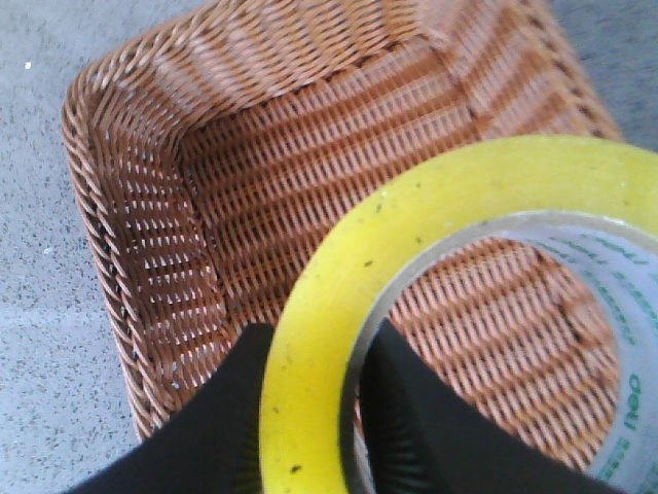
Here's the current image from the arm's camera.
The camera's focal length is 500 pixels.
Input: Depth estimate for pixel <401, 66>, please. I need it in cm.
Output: Along the camera's viewing axis, pixel <401, 66> is 29.8 cm out.
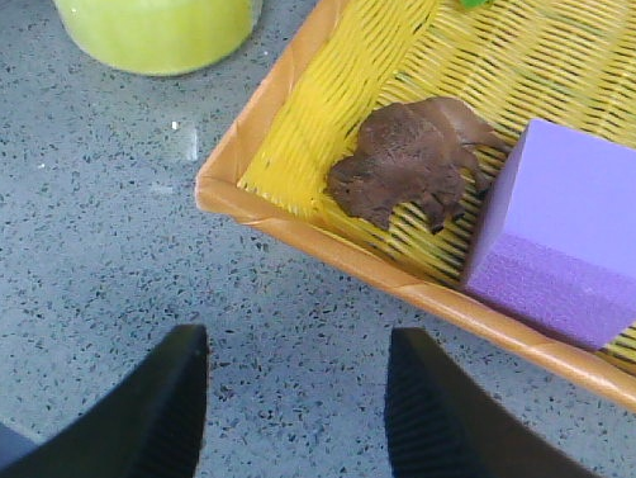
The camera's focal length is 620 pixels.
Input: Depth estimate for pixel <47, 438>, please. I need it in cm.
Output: Along the camera's viewing axis, pixel <47, 438> is 25.6 cm out.
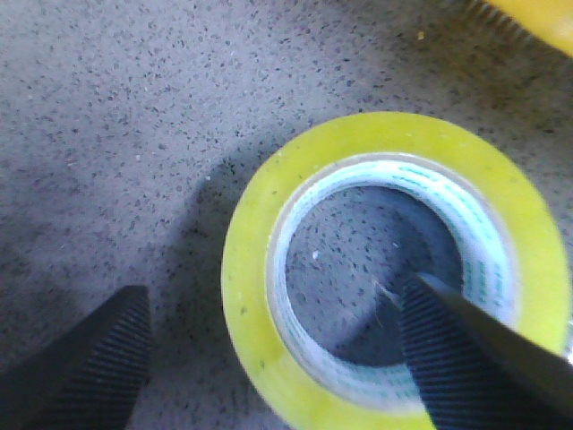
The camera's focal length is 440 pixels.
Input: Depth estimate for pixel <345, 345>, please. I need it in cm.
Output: Along the camera's viewing axis, pixel <345, 345> is 18.8 cm out.
